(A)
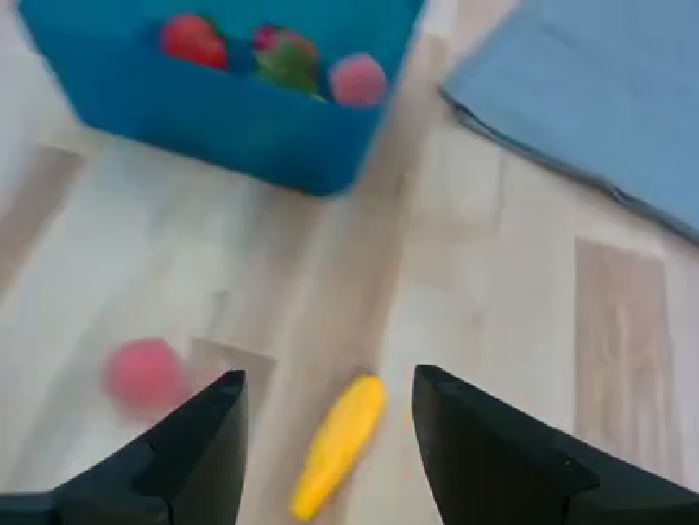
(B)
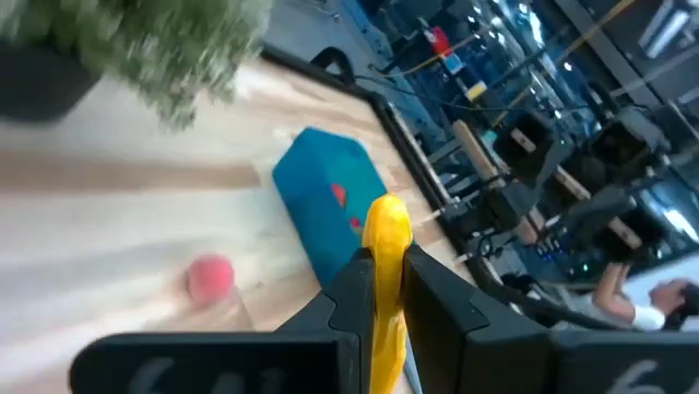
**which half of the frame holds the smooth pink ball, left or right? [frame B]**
left

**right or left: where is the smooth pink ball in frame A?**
left

